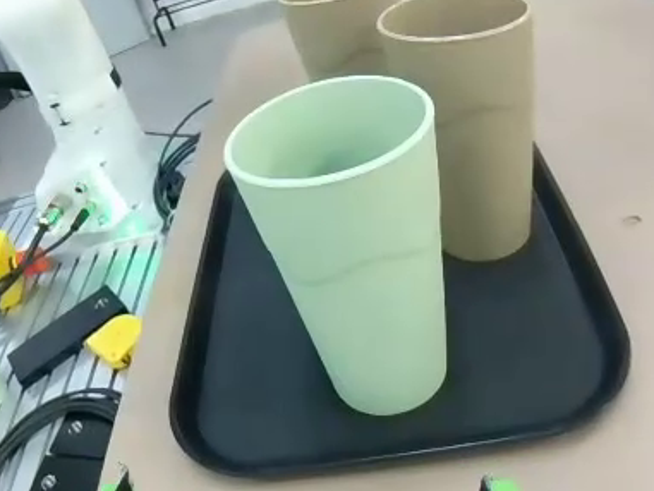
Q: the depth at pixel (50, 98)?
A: 71.5 cm
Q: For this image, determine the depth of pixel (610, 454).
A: 27.4 cm
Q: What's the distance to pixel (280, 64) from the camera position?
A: 75.4 cm
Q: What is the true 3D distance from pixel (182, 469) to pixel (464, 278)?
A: 20.7 cm
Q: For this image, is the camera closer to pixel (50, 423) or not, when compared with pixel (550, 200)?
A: nope
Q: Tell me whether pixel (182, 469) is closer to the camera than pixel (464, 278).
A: yep
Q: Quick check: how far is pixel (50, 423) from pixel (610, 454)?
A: 52.0 cm
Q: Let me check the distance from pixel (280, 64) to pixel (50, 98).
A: 29.0 cm
